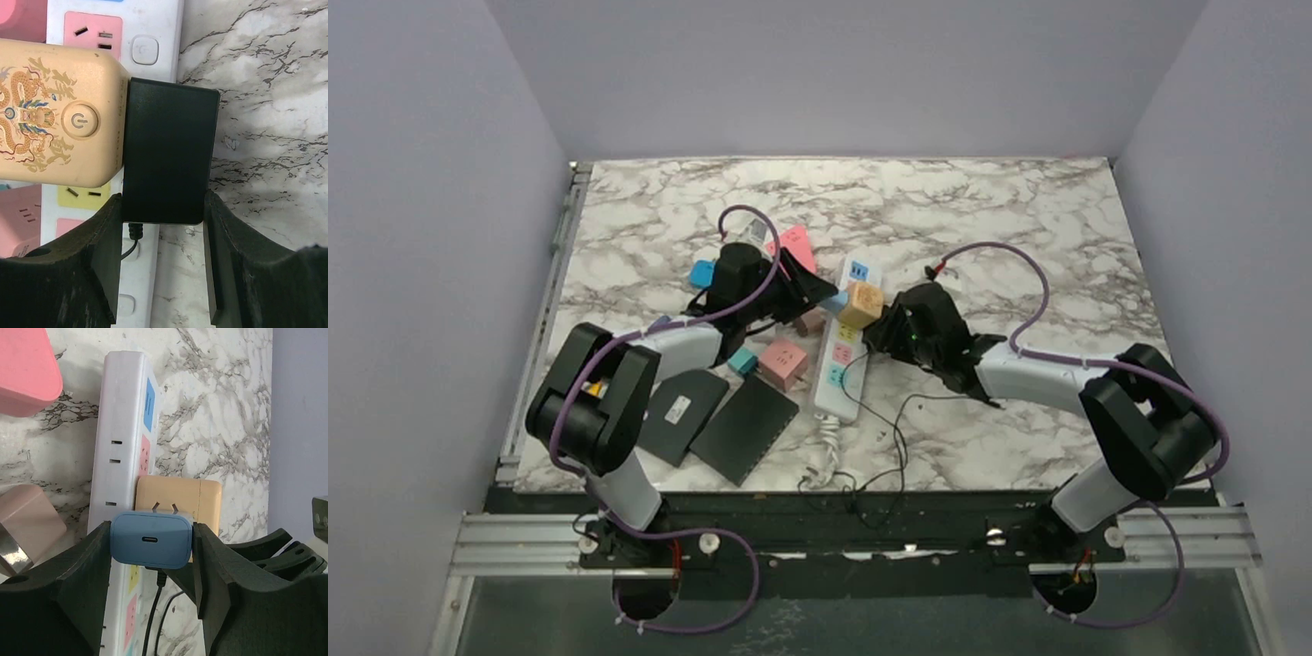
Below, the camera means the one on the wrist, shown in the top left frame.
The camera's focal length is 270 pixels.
(1) The black adapter located at x=168, y=136 to the spot at pixel x=209, y=135, how far?
A) 3.5 cm
B) 2.1 cm
Solution: B) 2.1 cm
(2) Along the viewing direction, how far away is the black adapter located at x=168, y=136?
A) 3.1 cm
B) 1.5 cm
C) 6.3 cm
D) 13.0 cm
Solution: D) 13.0 cm
(3) The spot at pixel x=118, y=164 — depth?
A) 8.0 cm
B) 19.1 cm
C) 12.4 cm
Solution: C) 12.4 cm
(4) What depth would a depth sensor at the camera report for the spot at pixel x=83, y=148?
A) 23.0 cm
B) 11.2 cm
C) 2.6 cm
D) 5.4 cm
Solution: B) 11.2 cm
(5) Distance of the spot at pixel x=209, y=135 from camera < 30 cm?
A) No
B) Yes
Solution: B) Yes
(6) In terms of distance to the camera, which is greater: the spot at pixel x=324, y=14 or the spot at pixel x=53, y=221?
A) the spot at pixel x=53, y=221
B) the spot at pixel x=324, y=14
Solution: A) the spot at pixel x=53, y=221
(7) distance camera the spot at pixel x=136, y=209
A) 14.0 cm
B) 7.2 cm
Solution: A) 14.0 cm
(8) What distance separates the spot at pixel x=247, y=123 from the camera?
A) 25.4 cm
B) 16.2 cm
C) 10.4 cm
D) 39.8 cm
Solution: B) 16.2 cm
